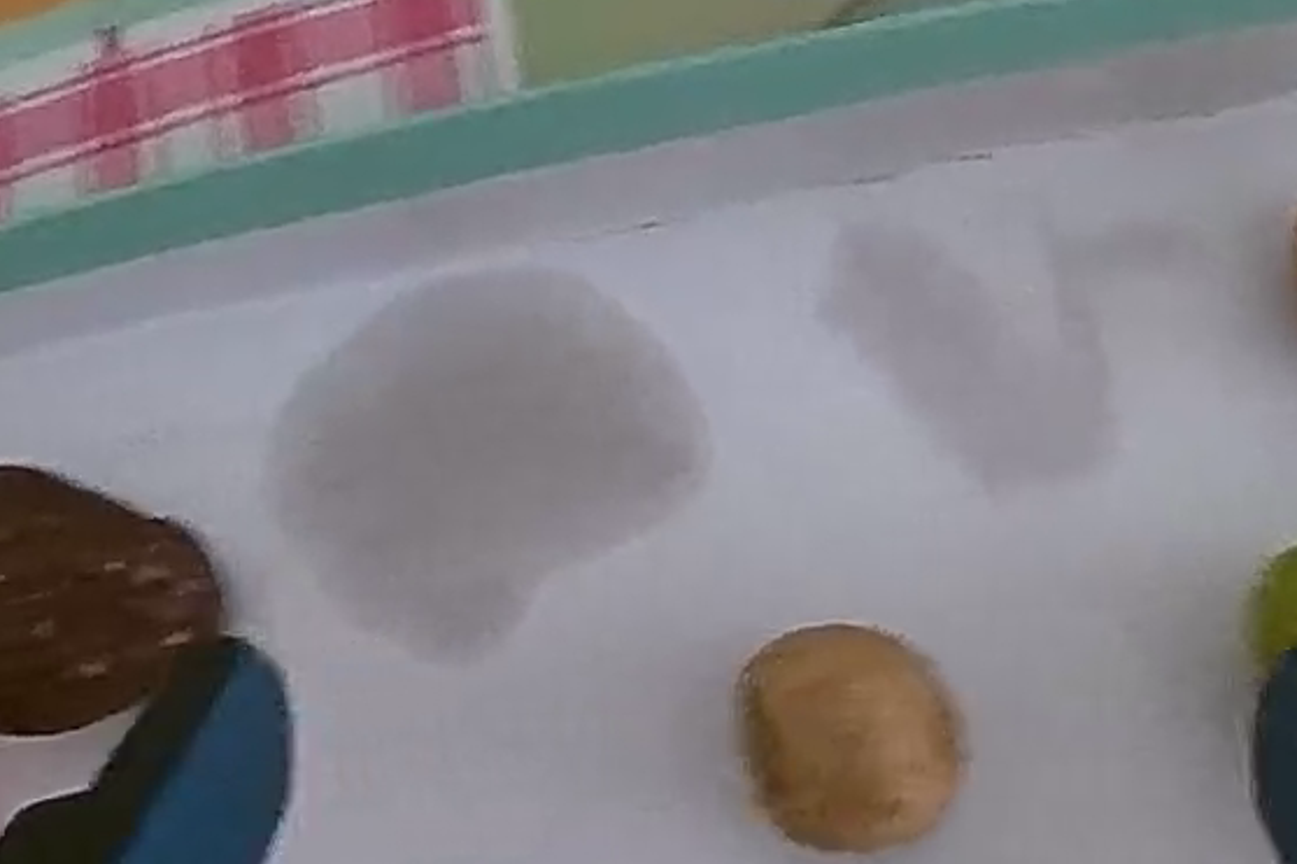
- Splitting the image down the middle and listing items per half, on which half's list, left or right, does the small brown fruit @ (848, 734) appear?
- Right.
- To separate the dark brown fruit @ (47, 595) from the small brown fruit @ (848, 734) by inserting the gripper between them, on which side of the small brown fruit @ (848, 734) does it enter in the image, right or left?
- Left.
